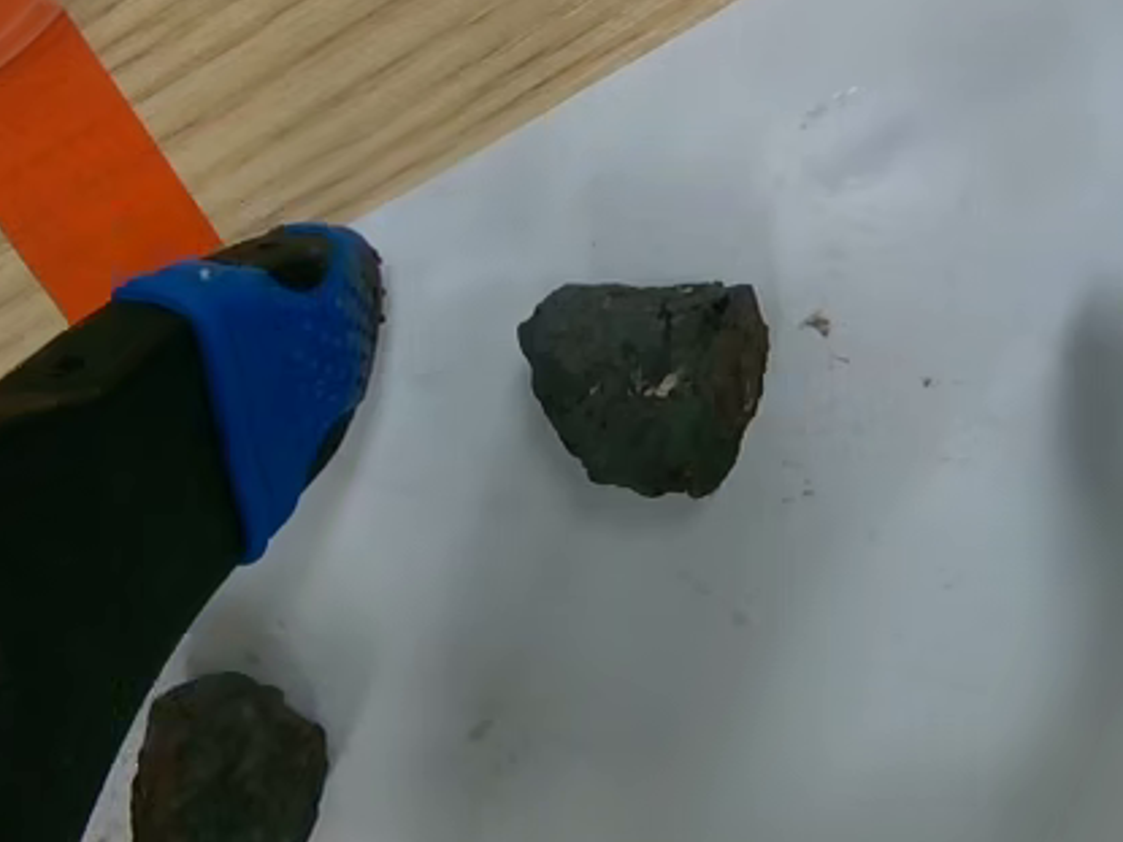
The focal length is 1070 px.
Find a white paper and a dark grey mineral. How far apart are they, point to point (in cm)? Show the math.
White paper: pixel (997, 112), depth ≈ 12.4 cm
Dark grey mineral: pixel (645, 380), depth ≈ 10.8 cm
Difference across the image ≈ 5.1 cm
Depth difference = 12.4 − 10.8 = 1.6 cm
Distance = √(difference across the image² + depth difference²) = √(5.1² + 1.6²) = 5.3 cm
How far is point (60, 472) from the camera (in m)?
0.07
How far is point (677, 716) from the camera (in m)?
0.14
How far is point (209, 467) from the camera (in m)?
0.09
